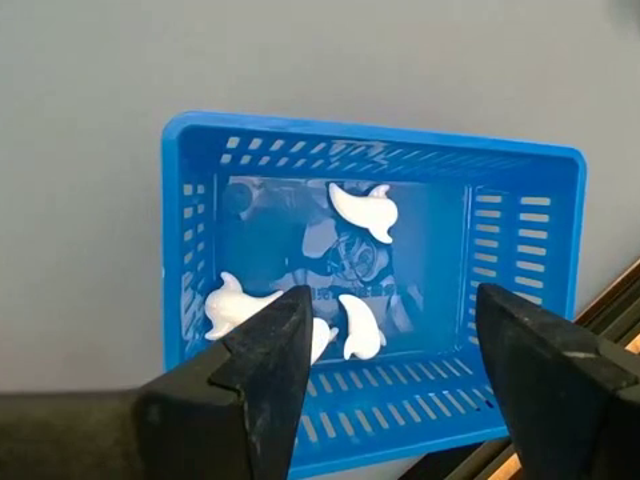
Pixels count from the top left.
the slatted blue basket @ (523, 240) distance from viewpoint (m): 0.186
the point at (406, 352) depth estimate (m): 0.210
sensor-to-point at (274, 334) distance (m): 0.078
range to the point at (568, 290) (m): 0.167
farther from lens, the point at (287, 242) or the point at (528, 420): point at (287, 242)
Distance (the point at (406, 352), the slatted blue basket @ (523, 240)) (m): 0.077
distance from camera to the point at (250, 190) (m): 0.183
